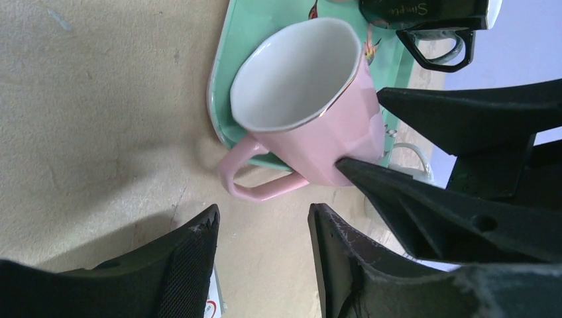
compared to the pale speckled mug near 281,84, the black mug near 428,20 is more to the right in this shot.
With respect to the green plastic tray near 256,18, the fingertips show up on the right side of the frame.
Considering only the image's vertical axis, the way the green plastic tray near 256,18 lies from the pale speckled mug near 281,84 is up.
the on-screen vertical direction for getting the pale speckled mug near 281,84 to the black mug near 428,20 is up
